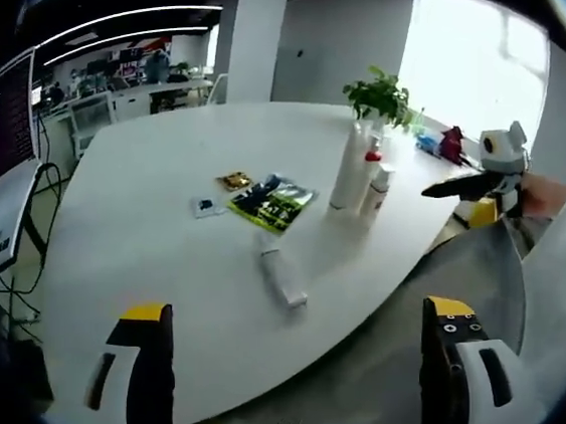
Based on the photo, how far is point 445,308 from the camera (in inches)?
2.97

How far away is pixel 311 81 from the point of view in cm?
288.6

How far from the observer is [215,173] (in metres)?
0.473

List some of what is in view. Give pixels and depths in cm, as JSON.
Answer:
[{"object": "white table", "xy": [149, 226], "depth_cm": 31.7}, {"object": "green packet", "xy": [271, 203], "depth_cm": 40.0}, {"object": "red collar", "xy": [372, 154], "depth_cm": 33.2}, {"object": "small white bottle", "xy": [376, 189], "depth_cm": 33.2}, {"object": "tall white tube", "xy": [350, 171], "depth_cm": 31.7}, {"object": "potted plant", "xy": [380, 94], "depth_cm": 87.2}]

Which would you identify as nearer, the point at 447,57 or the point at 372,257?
the point at 372,257

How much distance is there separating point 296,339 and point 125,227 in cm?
33.1

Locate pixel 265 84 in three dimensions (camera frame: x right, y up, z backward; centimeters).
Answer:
(-27.8, 189.4, -278.5)

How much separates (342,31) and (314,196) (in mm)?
3105

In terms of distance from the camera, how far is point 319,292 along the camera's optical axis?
0.878 feet

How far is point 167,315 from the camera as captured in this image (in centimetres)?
8.5

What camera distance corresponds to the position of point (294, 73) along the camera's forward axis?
3.049 metres

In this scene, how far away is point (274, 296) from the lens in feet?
0.844

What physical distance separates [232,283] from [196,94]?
3.933 m

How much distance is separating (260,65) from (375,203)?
10.013 ft

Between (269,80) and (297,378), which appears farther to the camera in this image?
(269,80)

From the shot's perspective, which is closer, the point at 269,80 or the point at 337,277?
the point at 337,277

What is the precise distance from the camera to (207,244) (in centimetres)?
30.9

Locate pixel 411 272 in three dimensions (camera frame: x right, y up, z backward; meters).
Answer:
(0.221, -0.108, -0.311)
